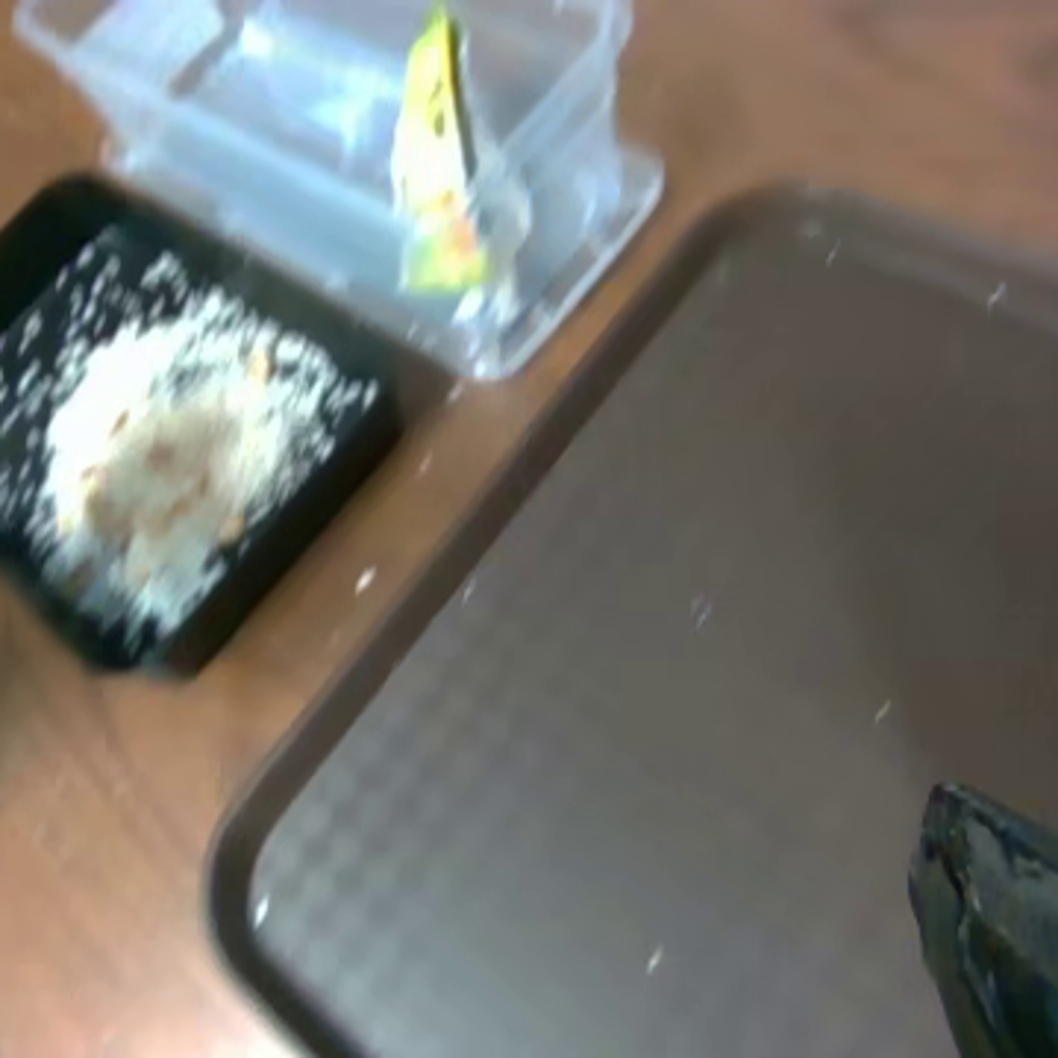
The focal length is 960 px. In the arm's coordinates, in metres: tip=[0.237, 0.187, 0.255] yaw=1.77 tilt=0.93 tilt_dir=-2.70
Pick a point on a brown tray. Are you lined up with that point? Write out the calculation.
Brown tray: pixel (815, 589)
Spot straight below the gripper: (657, 965)
Offset right in the picture: about 0.070 m
Offset up in the picture: about 0.128 m
Picture right, in the arm's axes = (cos(yaw), sin(yaw)) = (cos(1.77), sin(1.77)) = (-0.198, 0.980)
Picture up, in the arm's axes = (-sin(yaw), cos(yaw)) = (-0.980, -0.198)
Move = offset right * picture right + offset up * picture up = 0.070 * (-0.198, 0.980) + 0.128 * (-0.980, -0.198) = (-0.139, 0.043) m
Target = tip + move = (0.237, 0.187) + (-0.139, 0.043) = (0.098, 0.230) m
Distance to move = sqrt((-0.139)^2 + 0.043^2) = 0.145 m
Lined up (within 0.02 m)? 0.145 >= 0.02, so no
